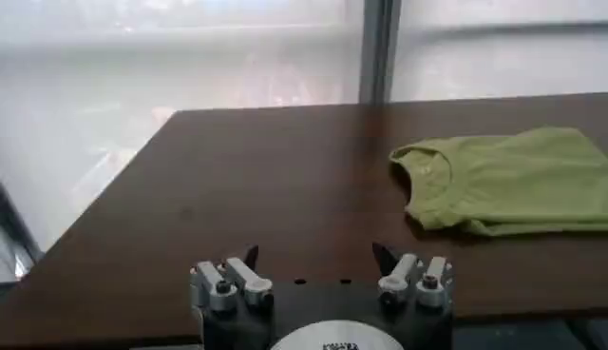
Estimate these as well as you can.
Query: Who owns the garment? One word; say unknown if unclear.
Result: Unknown
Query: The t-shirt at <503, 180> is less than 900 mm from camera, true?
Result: yes
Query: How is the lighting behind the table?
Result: Bright light comes through the windows behind the table, washing out the background.
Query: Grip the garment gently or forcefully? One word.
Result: Gently
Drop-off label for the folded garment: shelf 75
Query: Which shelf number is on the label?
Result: The label says shelf 75.
